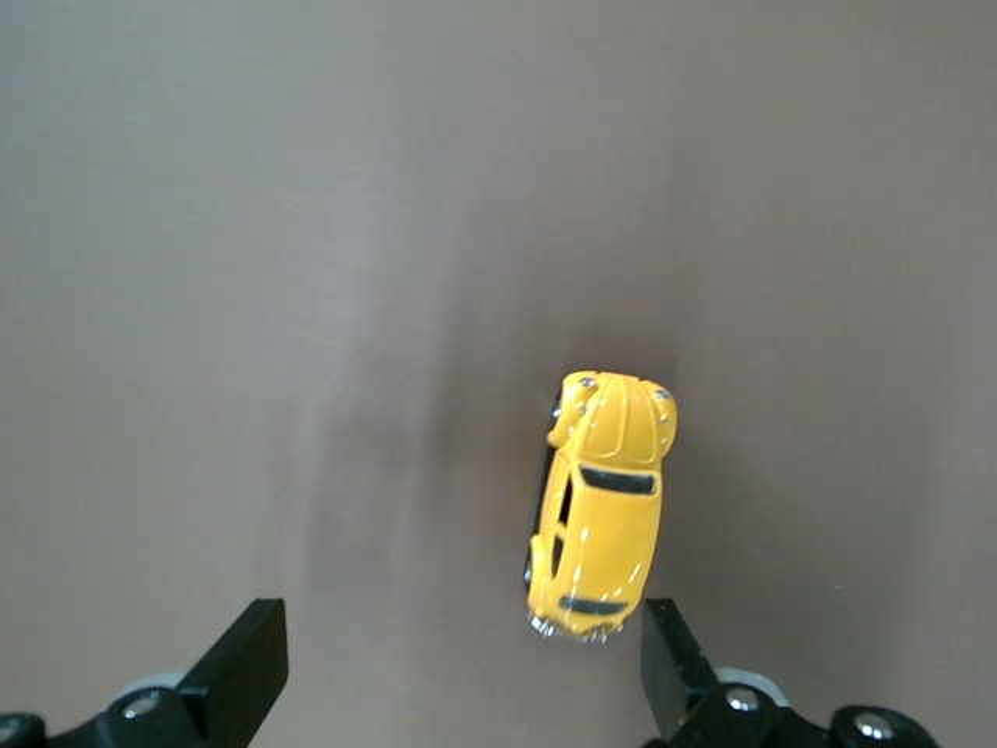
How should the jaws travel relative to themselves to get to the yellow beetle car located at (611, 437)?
right: 5.1 centimetres, up: 3.6 centimetres, forward: 6.6 centimetres
